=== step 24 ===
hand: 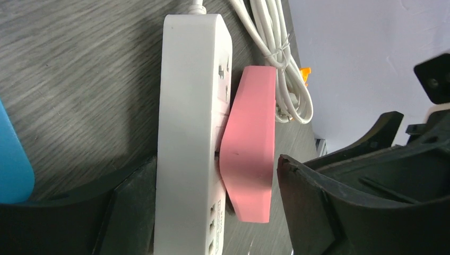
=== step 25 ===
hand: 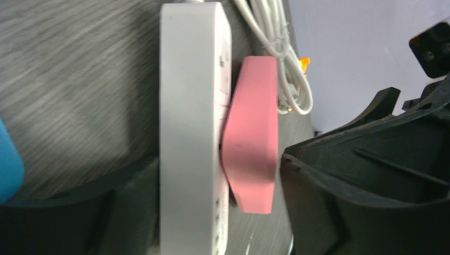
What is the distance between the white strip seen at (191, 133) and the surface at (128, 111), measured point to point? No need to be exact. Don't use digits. four centimetres
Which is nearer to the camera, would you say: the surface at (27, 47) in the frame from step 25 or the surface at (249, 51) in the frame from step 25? the surface at (27, 47) in the frame from step 25
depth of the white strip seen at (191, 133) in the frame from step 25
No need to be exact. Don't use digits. twelve centimetres
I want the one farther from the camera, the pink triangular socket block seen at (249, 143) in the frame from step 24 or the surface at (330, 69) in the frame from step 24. the surface at (330, 69) in the frame from step 24
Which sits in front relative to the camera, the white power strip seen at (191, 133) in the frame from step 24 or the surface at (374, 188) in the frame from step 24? the white power strip seen at (191, 133) in the frame from step 24
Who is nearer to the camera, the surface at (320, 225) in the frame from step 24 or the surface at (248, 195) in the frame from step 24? the surface at (320, 225) in the frame from step 24
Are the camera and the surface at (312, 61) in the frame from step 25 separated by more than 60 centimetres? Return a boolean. false
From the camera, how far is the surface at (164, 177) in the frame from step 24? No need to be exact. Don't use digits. thirteen centimetres
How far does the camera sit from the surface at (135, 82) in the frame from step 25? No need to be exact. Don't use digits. thirteen centimetres
